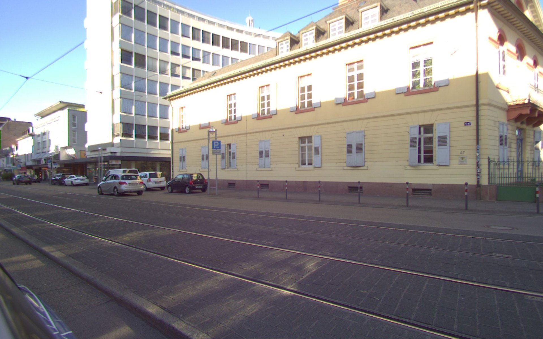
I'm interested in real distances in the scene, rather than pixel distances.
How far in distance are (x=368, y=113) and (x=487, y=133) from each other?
556cm

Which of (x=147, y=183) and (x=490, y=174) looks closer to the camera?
(x=490, y=174)

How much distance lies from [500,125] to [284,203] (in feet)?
35.5

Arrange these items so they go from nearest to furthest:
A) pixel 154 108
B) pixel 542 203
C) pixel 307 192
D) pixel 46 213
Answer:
pixel 46 213
pixel 542 203
pixel 307 192
pixel 154 108

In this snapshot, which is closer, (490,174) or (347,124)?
(490,174)

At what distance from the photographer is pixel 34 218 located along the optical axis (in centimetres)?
921

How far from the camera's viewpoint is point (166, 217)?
9.02m

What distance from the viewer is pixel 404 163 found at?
14.9 meters

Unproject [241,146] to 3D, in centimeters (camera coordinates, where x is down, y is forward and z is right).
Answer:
(-172, 2249, -202)

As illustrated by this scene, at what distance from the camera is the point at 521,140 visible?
621 inches

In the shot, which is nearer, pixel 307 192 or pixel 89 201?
pixel 89 201

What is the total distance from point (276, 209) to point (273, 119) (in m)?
10.4

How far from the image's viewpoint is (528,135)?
15.7 metres

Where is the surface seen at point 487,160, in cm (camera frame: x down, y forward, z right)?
(-33, 1268, 988)

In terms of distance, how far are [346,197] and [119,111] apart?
3369cm

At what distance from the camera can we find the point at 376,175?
51.8ft

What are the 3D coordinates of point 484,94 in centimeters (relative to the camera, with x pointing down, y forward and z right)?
(-324, 1274, 979)

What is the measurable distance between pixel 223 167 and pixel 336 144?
33.9 feet

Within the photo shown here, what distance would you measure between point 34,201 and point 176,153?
14.1 metres

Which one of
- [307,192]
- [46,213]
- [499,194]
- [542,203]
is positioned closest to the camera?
[46,213]

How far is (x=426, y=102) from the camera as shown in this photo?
46.6 ft

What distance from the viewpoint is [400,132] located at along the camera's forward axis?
591 inches

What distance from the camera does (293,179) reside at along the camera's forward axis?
63.3 feet
